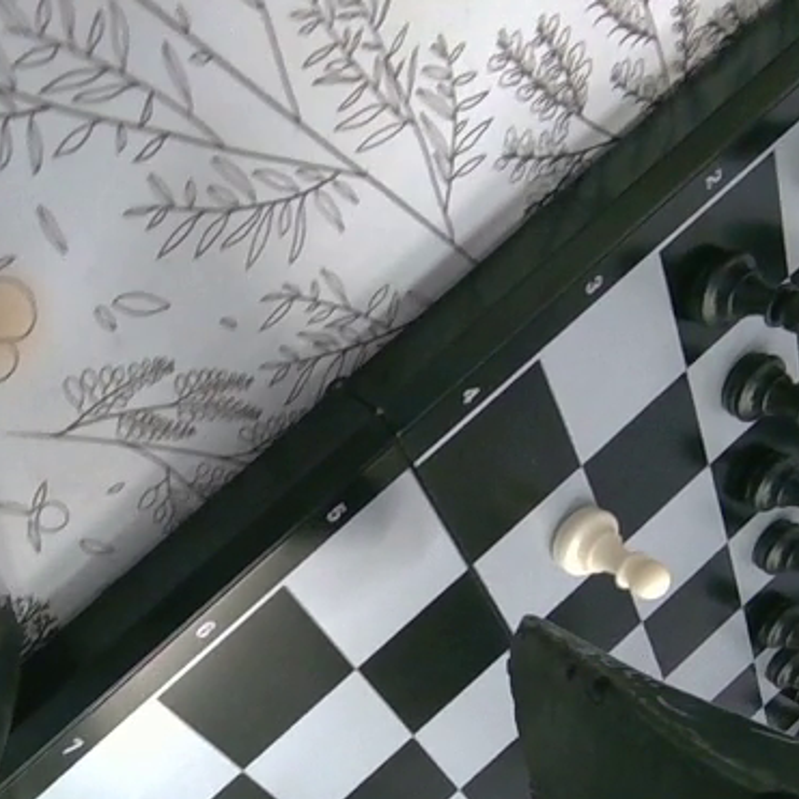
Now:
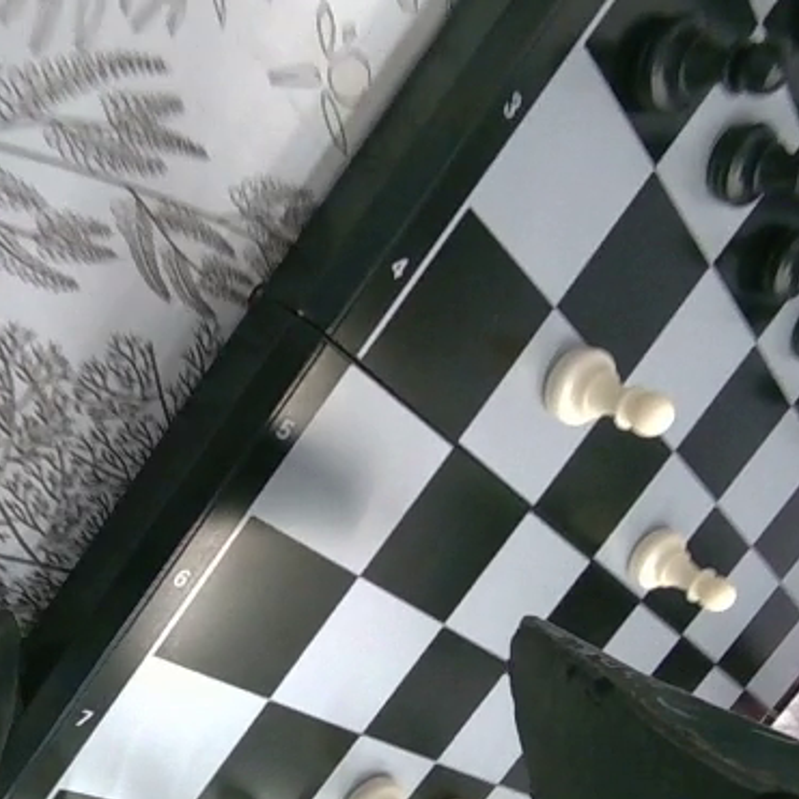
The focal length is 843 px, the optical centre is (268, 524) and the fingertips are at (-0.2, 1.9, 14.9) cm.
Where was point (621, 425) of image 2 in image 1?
[620, 583]
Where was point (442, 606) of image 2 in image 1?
[416, 717]
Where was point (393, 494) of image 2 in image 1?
[405, 599]
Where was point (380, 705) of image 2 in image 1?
out of view
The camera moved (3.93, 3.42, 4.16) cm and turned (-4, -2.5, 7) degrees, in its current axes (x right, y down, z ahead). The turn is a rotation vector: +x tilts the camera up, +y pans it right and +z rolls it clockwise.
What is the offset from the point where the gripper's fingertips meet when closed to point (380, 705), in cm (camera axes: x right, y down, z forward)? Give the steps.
In image 1: out of view, so can't triangulate
Depth by eye ≈ 19.2 cm
Right of the camera = (x - centre x) * depth / focal length = (380 - 268) * 19.2 / 843 = 2.6 cm
Down from the camera = (y - centre y) * depth / focal length = (705 - 524) * 19.2 / 843 = 4.1 cm
Offset = (right, down, depth) - fingertips = (2.6, 4.1, 19.2) - (-0.2, 1.9, 14.9) = (2.8, 2.2, 4.3) cm
Would the fingertips close on that exact spot? no
